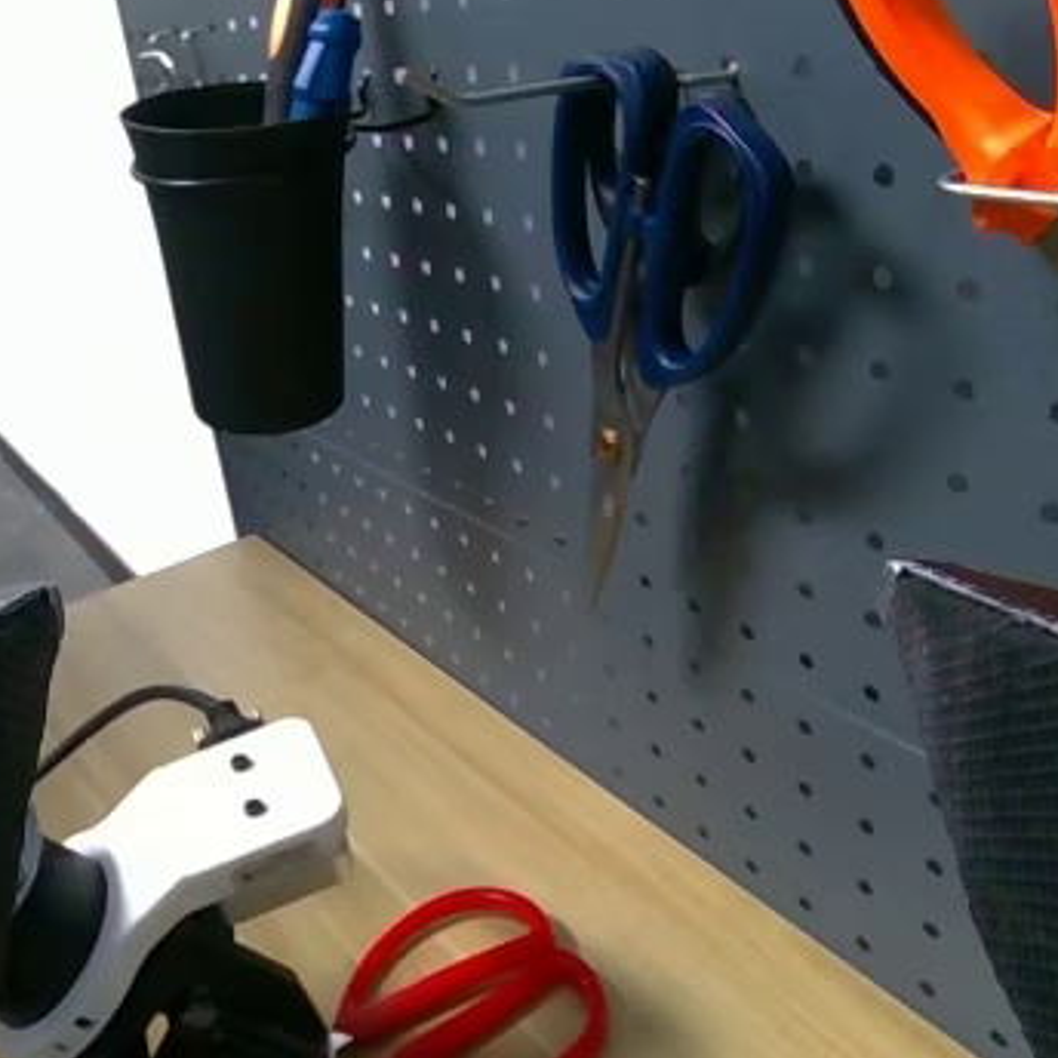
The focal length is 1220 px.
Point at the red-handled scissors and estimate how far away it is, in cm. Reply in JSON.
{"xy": [487, 988], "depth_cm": 42.5}
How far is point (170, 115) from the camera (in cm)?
45.6
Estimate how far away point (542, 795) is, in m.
0.517
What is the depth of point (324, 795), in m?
0.362
